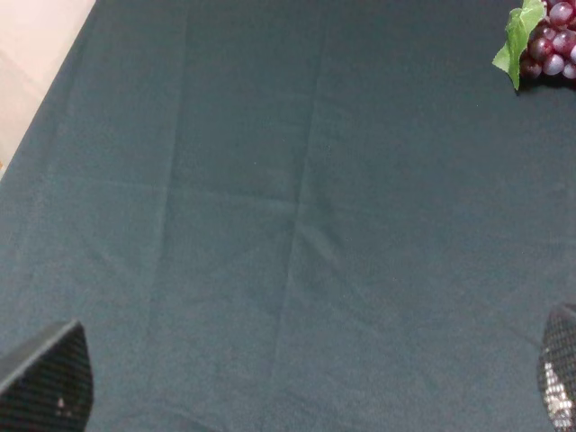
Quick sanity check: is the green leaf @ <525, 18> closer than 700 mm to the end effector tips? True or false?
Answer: True
